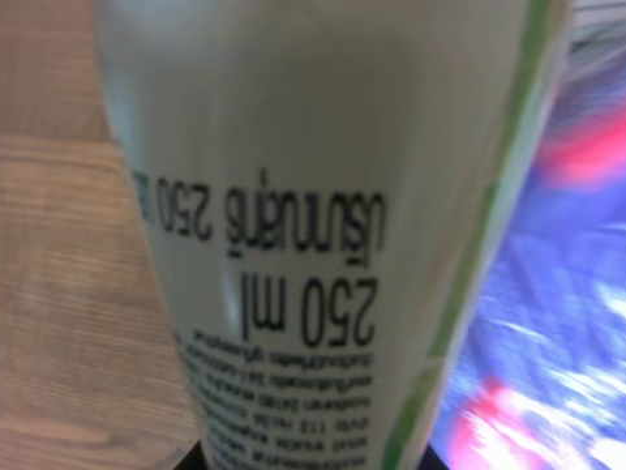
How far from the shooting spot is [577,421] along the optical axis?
119 millimetres

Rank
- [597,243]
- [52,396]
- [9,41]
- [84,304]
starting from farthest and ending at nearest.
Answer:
1. [52,396]
2. [84,304]
3. [9,41]
4. [597,243]

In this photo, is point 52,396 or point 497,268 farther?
point 52,396

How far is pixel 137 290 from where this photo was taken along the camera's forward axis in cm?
20.0

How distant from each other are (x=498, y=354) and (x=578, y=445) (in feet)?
0.123

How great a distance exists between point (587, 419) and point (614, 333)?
0.093 feet

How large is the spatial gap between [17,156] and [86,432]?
15.6cm

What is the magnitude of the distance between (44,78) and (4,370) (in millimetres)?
165

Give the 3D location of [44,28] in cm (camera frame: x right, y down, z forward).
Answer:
(-10.9, -8.4, 16.9)

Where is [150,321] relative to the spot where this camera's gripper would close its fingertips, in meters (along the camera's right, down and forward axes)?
(-0.076, 0.008, 0.110)

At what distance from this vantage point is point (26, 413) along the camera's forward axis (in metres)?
0.240

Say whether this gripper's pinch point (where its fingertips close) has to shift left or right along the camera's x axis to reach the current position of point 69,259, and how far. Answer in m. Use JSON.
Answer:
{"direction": "left", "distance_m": 0.115}

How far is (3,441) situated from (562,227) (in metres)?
0.318

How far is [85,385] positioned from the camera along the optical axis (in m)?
0.225

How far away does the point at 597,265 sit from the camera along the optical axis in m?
0.103

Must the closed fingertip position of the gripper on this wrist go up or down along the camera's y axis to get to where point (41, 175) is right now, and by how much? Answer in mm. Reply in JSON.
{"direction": "up", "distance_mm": 61}

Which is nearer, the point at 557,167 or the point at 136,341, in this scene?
the point at 557,167

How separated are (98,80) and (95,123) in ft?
0.058

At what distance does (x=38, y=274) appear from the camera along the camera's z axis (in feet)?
0.681

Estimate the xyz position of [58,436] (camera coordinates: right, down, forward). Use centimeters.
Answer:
(-14.9, 11.8, 24.2)

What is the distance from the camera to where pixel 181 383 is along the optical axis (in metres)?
0.214

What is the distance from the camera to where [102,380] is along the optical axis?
0.728 feet

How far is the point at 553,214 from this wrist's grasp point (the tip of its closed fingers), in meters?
0.074

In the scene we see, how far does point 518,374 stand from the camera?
0.386 feet

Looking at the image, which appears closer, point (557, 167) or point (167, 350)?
point (557, 167)

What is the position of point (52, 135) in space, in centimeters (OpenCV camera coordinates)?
(-11.5, -4.4, 18.3)

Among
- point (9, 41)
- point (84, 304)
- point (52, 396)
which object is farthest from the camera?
point (52, 396)
